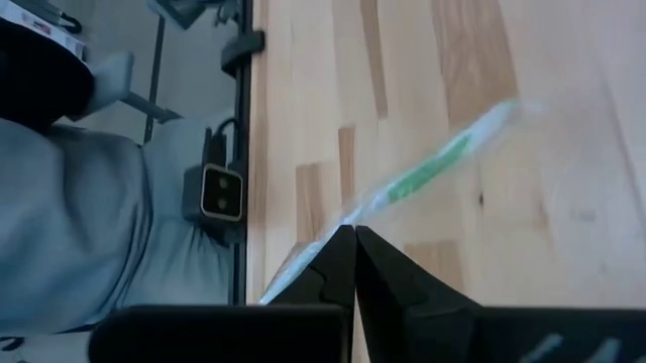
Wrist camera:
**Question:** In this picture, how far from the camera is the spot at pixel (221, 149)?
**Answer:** about 0.302 m

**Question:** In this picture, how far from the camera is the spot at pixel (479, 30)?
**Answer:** about 0.236 m

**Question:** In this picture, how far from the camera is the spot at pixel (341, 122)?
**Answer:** about 0.278 m

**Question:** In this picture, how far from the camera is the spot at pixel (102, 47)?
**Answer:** about 2.418 m

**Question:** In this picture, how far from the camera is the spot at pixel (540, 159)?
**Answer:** about 0.200 m

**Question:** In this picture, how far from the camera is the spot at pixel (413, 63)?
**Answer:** about 0.257 m

